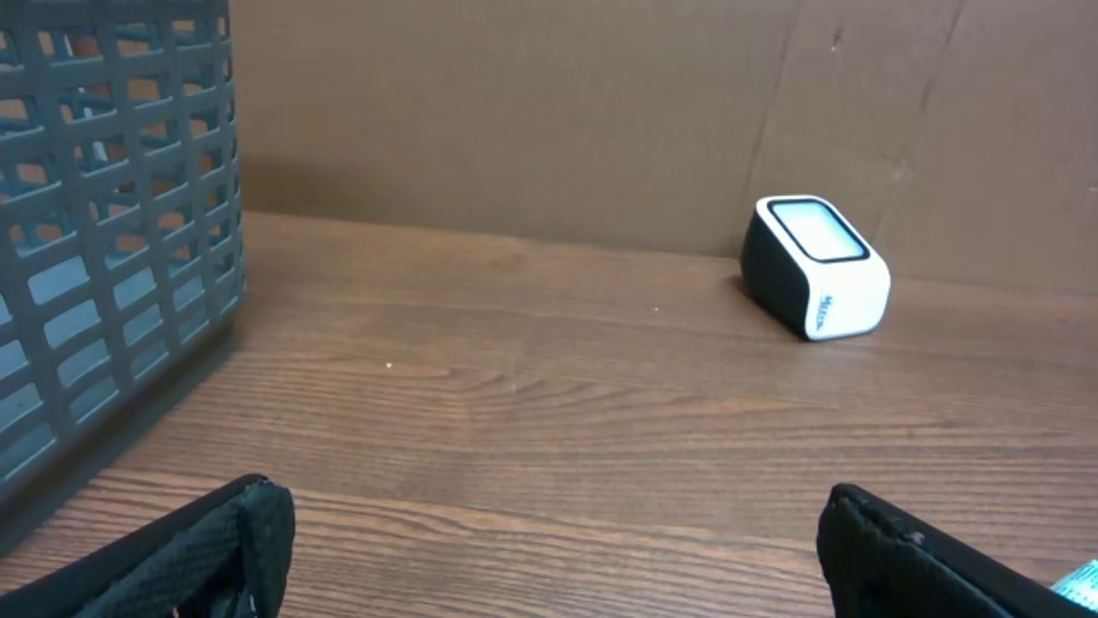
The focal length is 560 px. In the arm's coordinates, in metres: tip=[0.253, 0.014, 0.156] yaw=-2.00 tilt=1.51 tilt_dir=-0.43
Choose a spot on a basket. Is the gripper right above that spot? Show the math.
Basket: pixel (119, 224)
Where the gripper would land: below the image
Error right in the image: about -0.204 m
Error up in the image: about 0.183 m
Image right, in the arm's axes = (cos(yaw), sin(yaw)) = (cos(-2.00), sin(-2.00)) = (-0.416, -0.909)
Image up, in the arm's axes = (-sin(yaw), cos(yaw)) = (0.909, -0.416)
Move = error right * image right + error up * image up = -0.204 * (-0.416, -0.909) + 0.183 * (0.909, -0.416) = (0.251, 0.109) m
Target = tip + move = (0.253, 0.014) + (0.251, 0.109) = (0.504, 0.123) m
Length of the move = sqrt(0.251^2 + 0.109^2) = 0.274 m
Lined up (within 0.02 m)? 0.274 >= 0.02, so no
